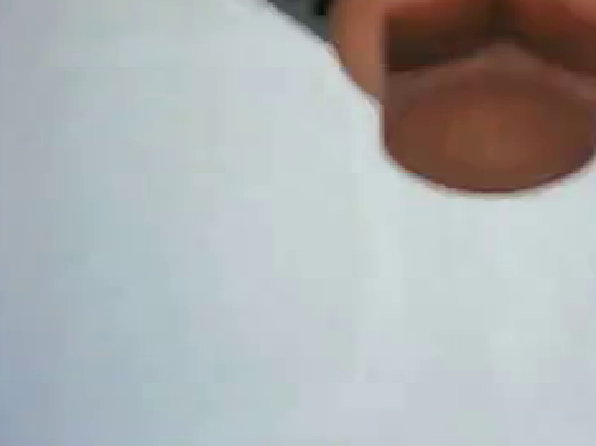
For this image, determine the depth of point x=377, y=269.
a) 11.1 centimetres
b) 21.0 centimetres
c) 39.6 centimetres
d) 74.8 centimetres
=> b
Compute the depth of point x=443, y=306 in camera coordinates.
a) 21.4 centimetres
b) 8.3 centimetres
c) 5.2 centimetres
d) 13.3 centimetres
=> a
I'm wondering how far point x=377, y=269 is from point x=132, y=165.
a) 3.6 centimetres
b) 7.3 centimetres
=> b
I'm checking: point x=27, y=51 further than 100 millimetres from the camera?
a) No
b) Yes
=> b
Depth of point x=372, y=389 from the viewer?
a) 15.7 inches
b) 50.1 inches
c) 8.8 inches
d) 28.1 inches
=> c
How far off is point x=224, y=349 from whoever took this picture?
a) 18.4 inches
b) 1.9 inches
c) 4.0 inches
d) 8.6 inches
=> d
